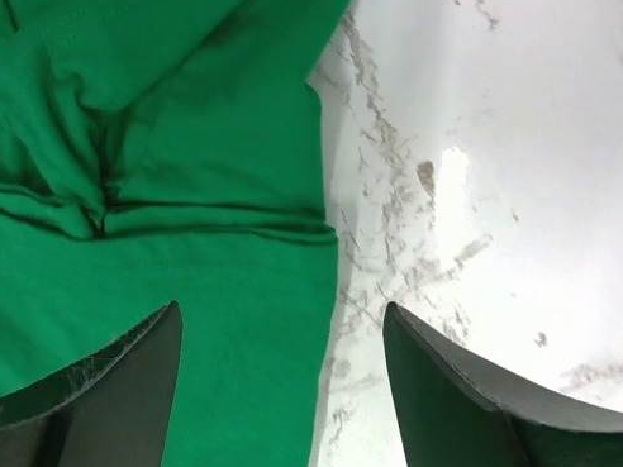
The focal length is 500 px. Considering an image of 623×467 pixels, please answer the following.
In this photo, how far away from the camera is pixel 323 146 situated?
216 mm

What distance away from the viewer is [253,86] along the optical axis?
20.4 centimetres

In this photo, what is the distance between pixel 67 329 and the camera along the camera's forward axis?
250 mm

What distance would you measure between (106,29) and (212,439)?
20.5cm

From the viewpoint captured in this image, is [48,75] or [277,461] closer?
[48,75]

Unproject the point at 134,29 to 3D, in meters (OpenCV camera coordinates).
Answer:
(-0.066, -0.076, 0.183)

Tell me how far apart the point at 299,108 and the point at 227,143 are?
0.117ft

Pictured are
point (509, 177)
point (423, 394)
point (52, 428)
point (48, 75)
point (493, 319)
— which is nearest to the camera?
point (52, 428)

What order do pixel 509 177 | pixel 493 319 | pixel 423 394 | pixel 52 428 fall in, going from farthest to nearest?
pixel 493 319 > pixel 509 177 > pixel 423 394 > pixel 52 428

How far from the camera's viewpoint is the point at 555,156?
20.5cm

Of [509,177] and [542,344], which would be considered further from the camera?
[542,344]

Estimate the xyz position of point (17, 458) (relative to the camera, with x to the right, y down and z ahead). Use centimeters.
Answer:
(-3.6, 2.7, 5.7)

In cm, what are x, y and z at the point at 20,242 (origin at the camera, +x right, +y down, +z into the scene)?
(-14.1, 0.4, 23.1)

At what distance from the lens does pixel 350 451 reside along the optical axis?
0.888ft

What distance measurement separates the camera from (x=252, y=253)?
230mm

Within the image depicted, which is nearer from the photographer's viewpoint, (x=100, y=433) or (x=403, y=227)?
(x=100, y=433)

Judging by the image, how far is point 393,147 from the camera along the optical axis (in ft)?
0.696

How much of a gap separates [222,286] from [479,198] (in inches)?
4.88

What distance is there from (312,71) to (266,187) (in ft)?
0.172

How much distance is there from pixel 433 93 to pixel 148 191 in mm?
131

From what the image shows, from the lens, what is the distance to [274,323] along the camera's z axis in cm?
23.9

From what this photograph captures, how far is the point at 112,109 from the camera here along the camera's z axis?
7.76 inches

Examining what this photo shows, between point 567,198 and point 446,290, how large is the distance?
0.209 feet
